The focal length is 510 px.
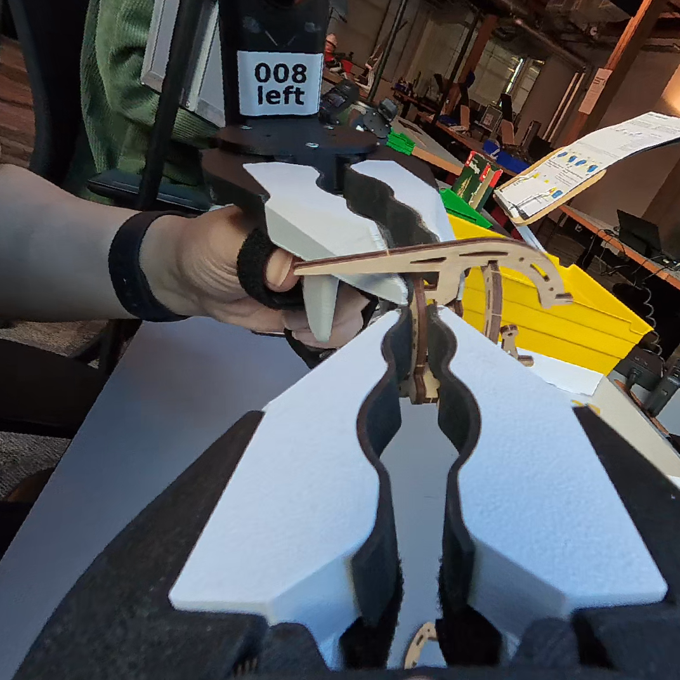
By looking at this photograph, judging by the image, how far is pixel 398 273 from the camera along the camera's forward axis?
0.147 m

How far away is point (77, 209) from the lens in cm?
34.1

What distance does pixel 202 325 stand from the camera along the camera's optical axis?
17.40 inches

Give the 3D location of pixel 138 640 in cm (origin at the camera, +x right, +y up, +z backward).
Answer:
(-2.3, -3.5, -6.4)

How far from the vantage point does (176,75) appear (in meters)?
0.718

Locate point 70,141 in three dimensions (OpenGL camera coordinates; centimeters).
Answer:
(-49.7, 37.7, -110.0)

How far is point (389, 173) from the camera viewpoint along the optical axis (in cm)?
21.1

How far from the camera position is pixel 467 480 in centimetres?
7.8

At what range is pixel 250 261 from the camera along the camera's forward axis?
20.0cm

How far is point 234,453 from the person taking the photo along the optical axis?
0.090 metres

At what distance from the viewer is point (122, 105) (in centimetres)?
96.3
